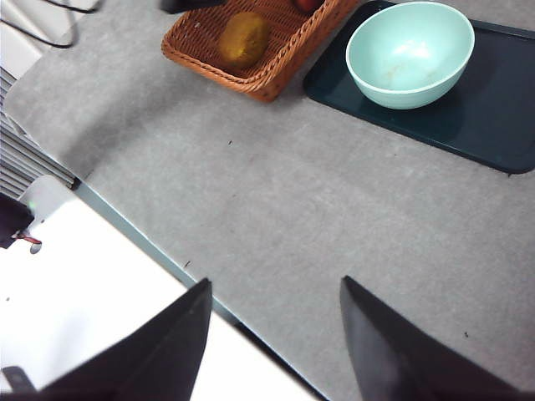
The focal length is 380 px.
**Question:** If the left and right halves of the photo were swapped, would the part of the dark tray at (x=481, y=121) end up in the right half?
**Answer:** no

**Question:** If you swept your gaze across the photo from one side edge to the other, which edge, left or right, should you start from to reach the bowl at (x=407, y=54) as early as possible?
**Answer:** right

